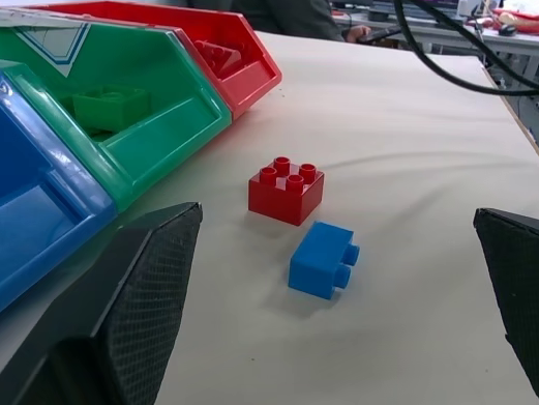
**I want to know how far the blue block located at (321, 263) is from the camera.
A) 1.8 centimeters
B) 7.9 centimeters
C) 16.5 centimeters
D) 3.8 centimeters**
C

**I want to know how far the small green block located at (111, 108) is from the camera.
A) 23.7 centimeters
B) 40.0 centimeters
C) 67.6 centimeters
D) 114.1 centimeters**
A

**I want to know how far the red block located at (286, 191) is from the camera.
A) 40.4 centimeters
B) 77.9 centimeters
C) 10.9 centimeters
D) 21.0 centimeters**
D

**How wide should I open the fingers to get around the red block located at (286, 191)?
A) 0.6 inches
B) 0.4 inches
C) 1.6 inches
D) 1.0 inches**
C

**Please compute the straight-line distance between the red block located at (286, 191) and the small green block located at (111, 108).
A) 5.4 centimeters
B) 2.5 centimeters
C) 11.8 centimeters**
C

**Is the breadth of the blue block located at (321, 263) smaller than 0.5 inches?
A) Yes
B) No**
B

